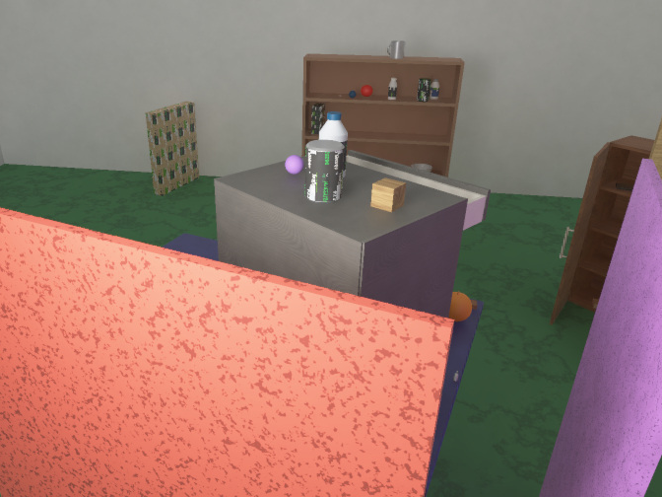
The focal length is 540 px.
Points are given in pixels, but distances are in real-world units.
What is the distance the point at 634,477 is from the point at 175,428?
730 millimetres

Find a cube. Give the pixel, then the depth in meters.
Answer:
(388, 194), 1.022 meters

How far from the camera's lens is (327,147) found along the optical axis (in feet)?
3.346

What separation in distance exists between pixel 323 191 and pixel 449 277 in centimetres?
34.4

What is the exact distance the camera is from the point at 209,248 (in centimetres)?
180.8

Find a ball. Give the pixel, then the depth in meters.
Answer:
[295,164], 1.190 meters

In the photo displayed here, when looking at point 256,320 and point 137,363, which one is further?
point 137,363

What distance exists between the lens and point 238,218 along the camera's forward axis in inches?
44.89

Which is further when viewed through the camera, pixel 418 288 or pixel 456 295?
pixel 456 295

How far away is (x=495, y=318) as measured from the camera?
2.755 m

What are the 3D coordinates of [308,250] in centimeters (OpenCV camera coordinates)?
(-4.2, 0.4, 100.7)

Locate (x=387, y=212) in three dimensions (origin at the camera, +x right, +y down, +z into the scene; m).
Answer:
(0.107, -0.068, 1.030)

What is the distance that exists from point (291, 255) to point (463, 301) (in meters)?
0.588

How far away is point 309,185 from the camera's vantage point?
1.052 m

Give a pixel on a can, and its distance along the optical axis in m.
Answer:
(324, 171), 1.027 m

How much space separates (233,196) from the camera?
3.706 feet

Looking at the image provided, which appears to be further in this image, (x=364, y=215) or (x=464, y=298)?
(x=464, y=298)

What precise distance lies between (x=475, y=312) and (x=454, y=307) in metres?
0.121

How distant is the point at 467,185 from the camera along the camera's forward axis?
1225 millimetres

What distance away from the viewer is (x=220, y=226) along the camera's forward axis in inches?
47.36
